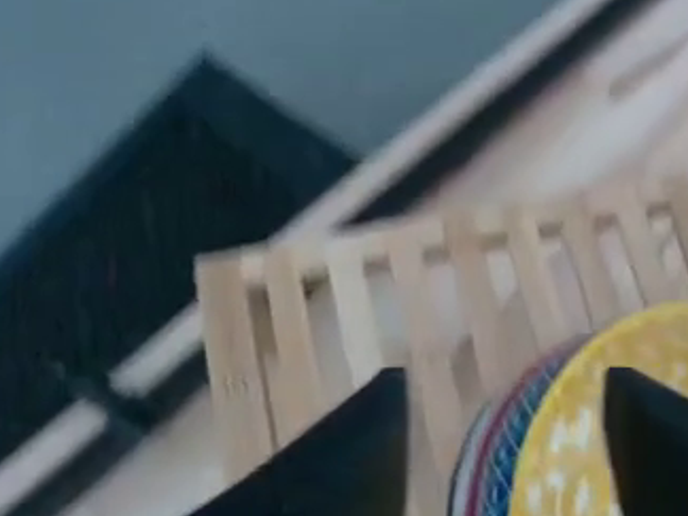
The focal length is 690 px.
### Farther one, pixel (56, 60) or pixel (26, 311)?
Pixel (56, 60).

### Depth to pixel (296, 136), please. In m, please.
The camera is 0.816 m from pixel (296, 136).

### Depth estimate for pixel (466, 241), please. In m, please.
Looks like 0.311 m.

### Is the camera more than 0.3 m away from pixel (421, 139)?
Yes

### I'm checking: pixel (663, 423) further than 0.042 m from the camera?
Yes

